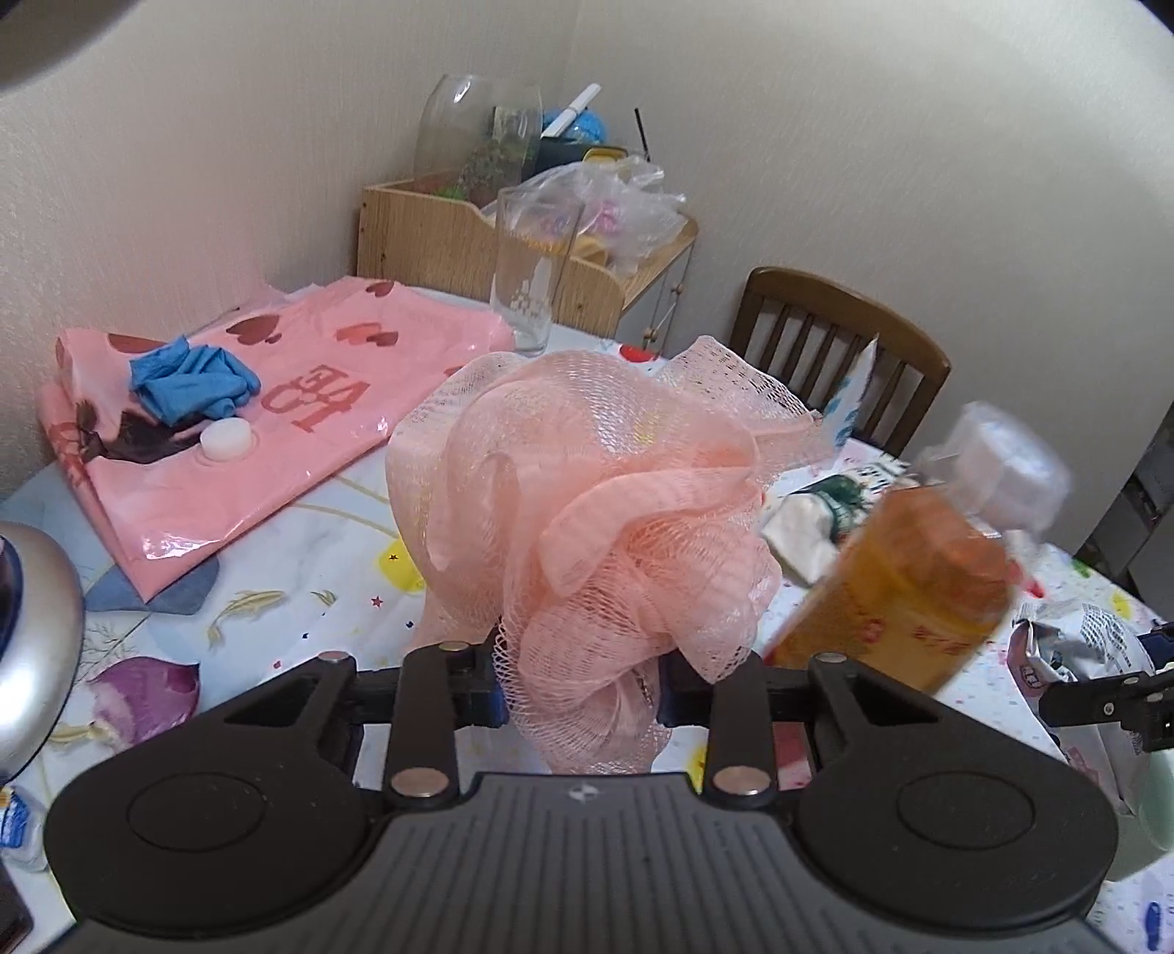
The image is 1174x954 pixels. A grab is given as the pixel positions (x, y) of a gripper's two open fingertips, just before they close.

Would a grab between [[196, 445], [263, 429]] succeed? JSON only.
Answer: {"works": true}

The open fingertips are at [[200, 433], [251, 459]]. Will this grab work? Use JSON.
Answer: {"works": true}

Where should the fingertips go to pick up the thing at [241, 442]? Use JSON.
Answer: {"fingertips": [[189, 449], [270, 429]]}

